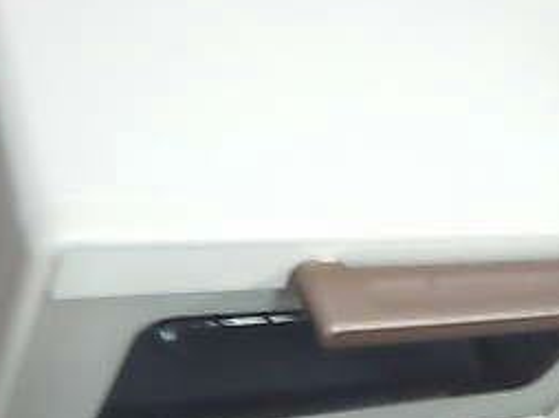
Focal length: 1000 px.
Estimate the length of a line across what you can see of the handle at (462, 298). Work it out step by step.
Actual span: about 2.6 cm
Edge pixels: (462, 265), (464, 338)
Apparent span = sqrt((464 - 462)^2 + (338 - 265)^2) = 73 px
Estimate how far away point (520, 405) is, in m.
0.518
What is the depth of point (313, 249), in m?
0.310
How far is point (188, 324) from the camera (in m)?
0.327
